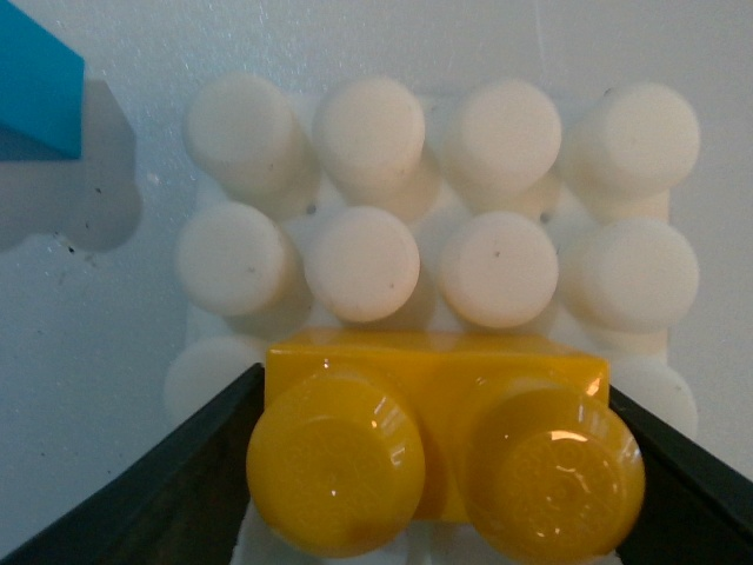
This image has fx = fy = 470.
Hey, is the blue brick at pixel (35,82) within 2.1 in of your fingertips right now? no
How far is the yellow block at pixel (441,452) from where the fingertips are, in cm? around 2.3 cm
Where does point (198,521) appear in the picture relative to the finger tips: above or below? below
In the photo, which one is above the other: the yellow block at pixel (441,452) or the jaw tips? the jaw tips
